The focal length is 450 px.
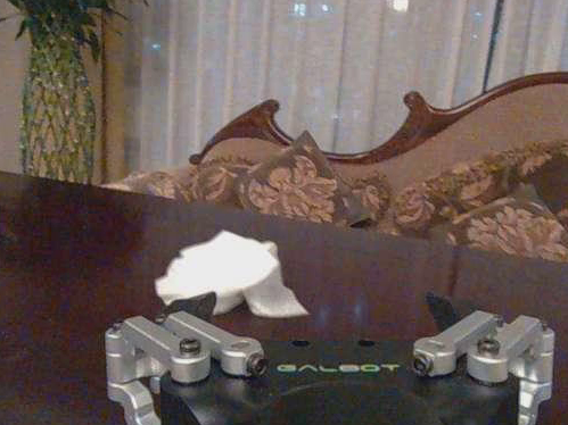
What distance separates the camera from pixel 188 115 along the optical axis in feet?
8.607

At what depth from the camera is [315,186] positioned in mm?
1459

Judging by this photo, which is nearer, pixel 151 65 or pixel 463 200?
pixel 463 200

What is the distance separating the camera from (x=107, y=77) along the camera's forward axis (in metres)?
2.599

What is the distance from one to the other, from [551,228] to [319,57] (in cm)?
151.2

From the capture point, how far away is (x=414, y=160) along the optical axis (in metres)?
1.665

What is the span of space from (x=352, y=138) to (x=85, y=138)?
133.0cm

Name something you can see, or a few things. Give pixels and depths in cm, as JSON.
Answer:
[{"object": "wad", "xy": [233, 276], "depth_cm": 28.6}]

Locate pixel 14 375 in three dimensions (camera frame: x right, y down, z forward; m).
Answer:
(-0.136, 0.082, 0.231)

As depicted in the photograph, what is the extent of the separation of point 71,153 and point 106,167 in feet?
1.797

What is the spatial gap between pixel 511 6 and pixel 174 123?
1.891 m

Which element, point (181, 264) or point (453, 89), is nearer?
point (181, 264)

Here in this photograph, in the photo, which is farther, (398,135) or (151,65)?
(151,65)

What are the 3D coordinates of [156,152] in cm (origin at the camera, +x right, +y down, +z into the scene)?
(-77.6, -36.7, 274.0)

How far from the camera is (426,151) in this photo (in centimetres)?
165.6

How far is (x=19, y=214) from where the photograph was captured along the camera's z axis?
1.559 feet

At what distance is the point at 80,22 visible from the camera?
1.919 m

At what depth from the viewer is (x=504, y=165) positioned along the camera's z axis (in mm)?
1353
